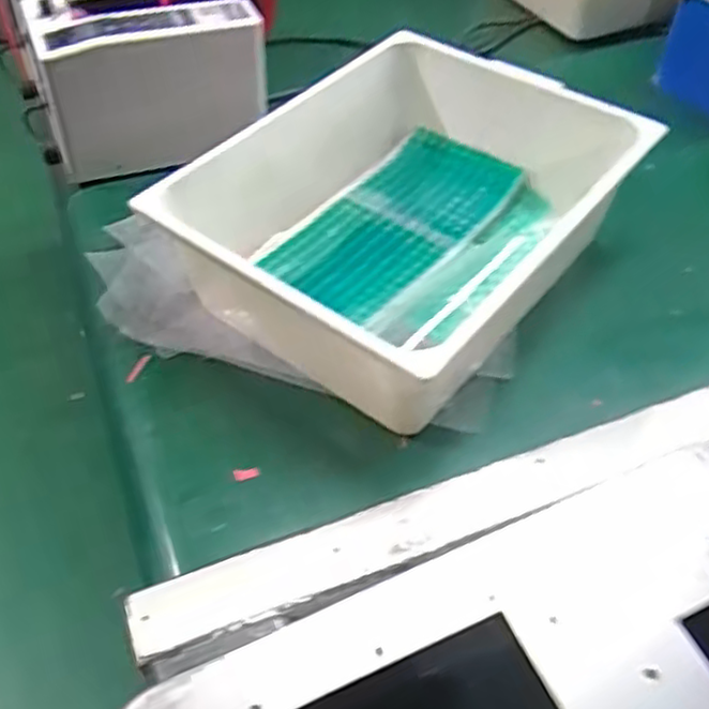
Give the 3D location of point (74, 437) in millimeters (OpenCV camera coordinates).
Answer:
(-636, 189, 1685)

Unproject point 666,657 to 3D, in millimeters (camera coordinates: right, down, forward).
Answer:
(144, 140, 343)

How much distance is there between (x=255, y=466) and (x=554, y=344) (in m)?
0.27

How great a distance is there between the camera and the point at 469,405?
1.925 ft

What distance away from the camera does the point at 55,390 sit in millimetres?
1646

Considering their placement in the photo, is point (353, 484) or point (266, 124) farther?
point (266, 124)

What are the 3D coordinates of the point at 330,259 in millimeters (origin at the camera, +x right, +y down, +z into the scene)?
(-22, -88, 687)

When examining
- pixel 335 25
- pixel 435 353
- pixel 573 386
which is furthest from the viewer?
pixel 335 25

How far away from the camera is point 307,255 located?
68.5 cm

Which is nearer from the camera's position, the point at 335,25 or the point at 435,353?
the point at 435,353

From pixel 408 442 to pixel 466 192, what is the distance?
0.29 m

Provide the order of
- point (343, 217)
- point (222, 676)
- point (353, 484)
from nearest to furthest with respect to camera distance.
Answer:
point (222, 676)
point (353, 484)
point (343, 217)

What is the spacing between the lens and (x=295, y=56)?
0.98 metres

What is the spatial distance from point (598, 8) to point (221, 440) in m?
0.79

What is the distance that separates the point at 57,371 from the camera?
1654 millimetres

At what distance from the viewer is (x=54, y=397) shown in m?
1.65

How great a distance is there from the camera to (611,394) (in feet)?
1.96

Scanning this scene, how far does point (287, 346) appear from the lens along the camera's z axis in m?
0.73

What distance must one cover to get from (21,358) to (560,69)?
1308mm

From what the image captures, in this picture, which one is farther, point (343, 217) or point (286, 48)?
point (286, 48)

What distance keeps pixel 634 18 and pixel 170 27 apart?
62.9cm

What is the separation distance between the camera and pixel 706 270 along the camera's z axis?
69.9 centimetres

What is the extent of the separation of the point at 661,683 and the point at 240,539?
0.28m
